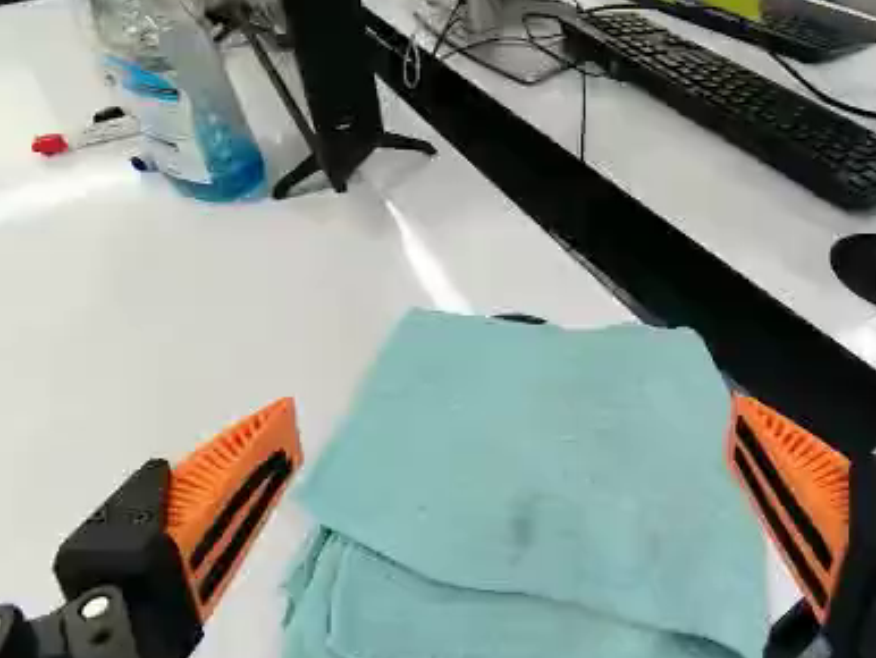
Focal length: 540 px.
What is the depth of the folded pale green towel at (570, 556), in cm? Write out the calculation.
Physical size: about 21.2 cm
Endpoints: (308, 538), (767, 570)
Size in pixels = sqrt((767 - 308)^2 + (570 - 538)^2) = 460 px
Depth = focal length * physical size / size in pixels = 540 * 21.2 / 460 = 24.9 cm
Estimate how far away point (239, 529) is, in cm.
14.4
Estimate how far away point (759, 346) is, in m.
0.406
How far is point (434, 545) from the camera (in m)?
0.245
